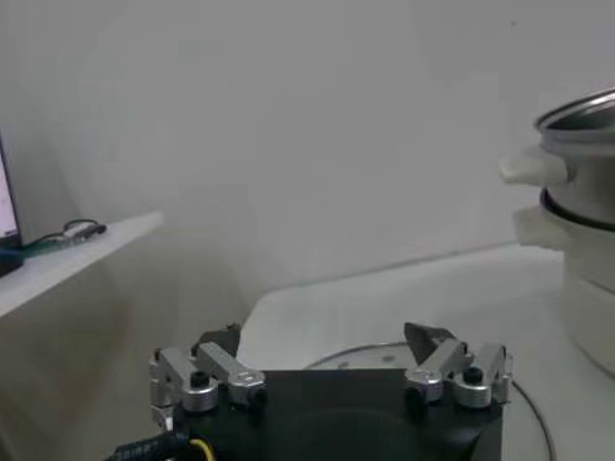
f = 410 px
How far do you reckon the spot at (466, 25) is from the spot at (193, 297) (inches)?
25.9 in.
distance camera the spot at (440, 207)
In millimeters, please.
673 mm.
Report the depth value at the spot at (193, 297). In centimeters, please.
80.5 cm.
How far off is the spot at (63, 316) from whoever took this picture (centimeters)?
87.9 cm.
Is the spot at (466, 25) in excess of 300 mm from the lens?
Yes.
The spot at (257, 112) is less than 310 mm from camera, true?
No.
